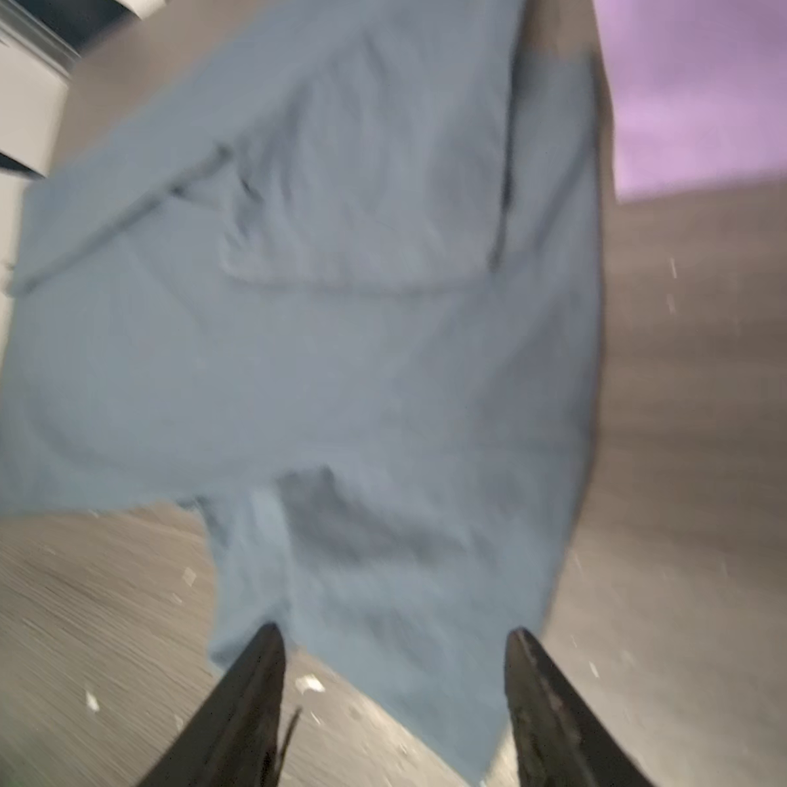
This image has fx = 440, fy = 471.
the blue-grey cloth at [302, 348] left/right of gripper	Left
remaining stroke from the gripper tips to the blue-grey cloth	19.7 centimeters
